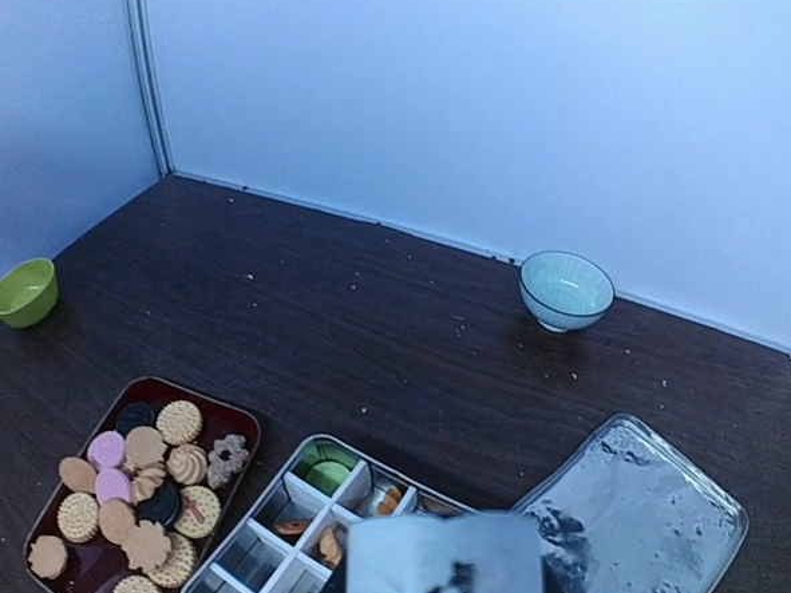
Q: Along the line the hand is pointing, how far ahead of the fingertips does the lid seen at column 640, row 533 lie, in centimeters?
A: Approx. 16.6 centimeters.
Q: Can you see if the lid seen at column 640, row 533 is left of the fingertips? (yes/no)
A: No.
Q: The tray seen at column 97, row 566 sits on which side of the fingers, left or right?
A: Left.
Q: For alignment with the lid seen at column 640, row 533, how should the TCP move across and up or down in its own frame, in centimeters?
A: 18.1 centimeters to the right, 24.0 centimeters down.
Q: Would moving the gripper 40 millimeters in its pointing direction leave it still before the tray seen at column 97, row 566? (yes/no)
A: Yes.
